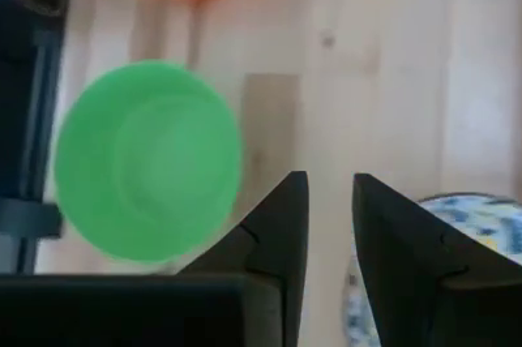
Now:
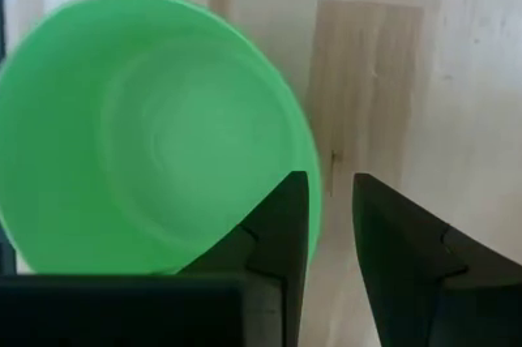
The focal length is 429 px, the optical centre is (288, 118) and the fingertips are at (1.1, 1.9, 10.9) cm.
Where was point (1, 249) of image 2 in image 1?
[26, 246]
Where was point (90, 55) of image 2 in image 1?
[116, 103]
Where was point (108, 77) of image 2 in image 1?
[123, 120]
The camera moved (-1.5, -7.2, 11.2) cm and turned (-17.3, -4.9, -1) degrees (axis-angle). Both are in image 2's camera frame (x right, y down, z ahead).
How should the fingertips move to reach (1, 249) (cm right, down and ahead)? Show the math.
Match in image 1: (26, 246)
Lens distortion: small
Corrected for the turn = (26, 246) rotated by (17.3, 4.9, 1) degrees = (82, 106)
Shift in y = 106 − 249 = -143 px
Pixels from centre = 106 − 118 = -12 px
Depth = (focal length × move down − pixels from centre × move ahead) / shift = (429 × (-7.2) − (-12) × 11.2) / (-143) = (-3088.8 − (-134.4)) / (-143) = -2954.4 / (-143) = 20.7 cm
Right of the camera ≈ -14.0 cm
Down from the camera ≈ 6.4 cm
From the fingertips = (right, down, depth) − fingertips = (-14.0, 6.4, 20.7) − (1.1, 1.9, 10.9) = (-15.1, 4.5, 9.8) cm
Between the fingers? no
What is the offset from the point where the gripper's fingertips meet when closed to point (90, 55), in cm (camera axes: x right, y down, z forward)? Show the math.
Match in image 1: (116, 103)
Lens distortion: small
Corrected for the turn = (116, 103) rotated by (17.3, 4.9, 1) degrees = (150, -33)
Shift in y = -33 − 55 = -88 px
Pixels from centre = -33 − 118 = -151 px
Depth = (focal length × move down − pixels from centre × move ahead) / shift = (429 × (-7.2) − (-151) × 11.2) / (-88) = (-3088.8 − (-1691.2)) / (-88) = -1397.6 / (-88) = 15.9 cm
Right of the camera = (x − centre x) × depth / focal length = (90 − 288) × 15.9 / 429 = -7.3 cm
Down from the camera = (y − centre y) × depth / focal length = (55 − 118) × 15.9 / 429 = -2.3 cm
From the fingertips = (right, down, depth) − fingertips = (-7.3, -2.3, 15.9) − (1.1, 1.9, 10.9) = (-8.4, -4.2, 5.0) cm
Between the fingers? no
